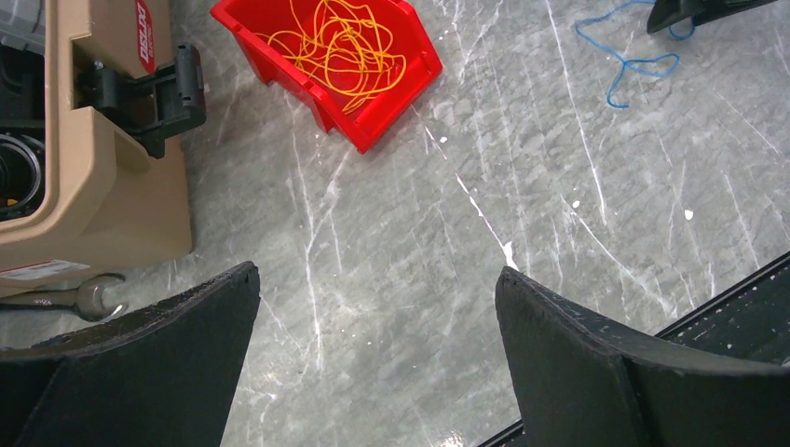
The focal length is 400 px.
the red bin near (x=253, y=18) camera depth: 15.2 inches.
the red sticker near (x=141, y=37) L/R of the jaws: Left.
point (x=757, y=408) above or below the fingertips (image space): Below.
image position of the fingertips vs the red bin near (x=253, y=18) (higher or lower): Lower.
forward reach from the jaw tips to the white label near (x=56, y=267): 3.6 inches.
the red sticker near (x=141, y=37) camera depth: 13.9 inches.
